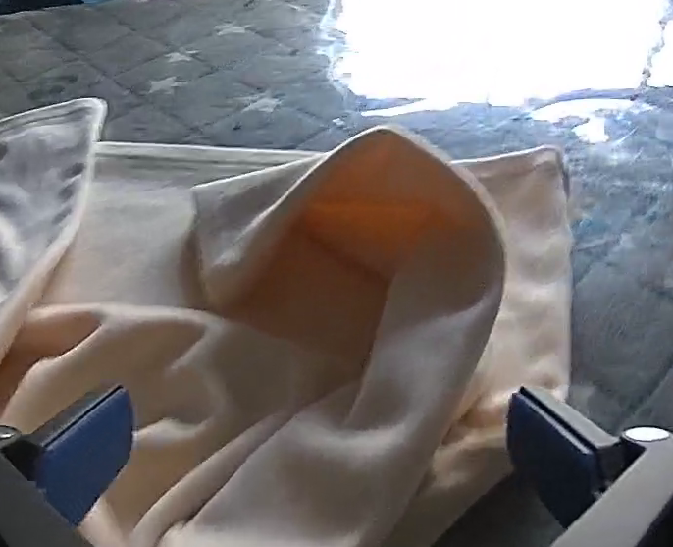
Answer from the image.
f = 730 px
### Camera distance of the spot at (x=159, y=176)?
35.5 cm

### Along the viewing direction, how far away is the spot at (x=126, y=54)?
49.1 cm

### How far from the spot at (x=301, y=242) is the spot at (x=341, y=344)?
4.6 cm

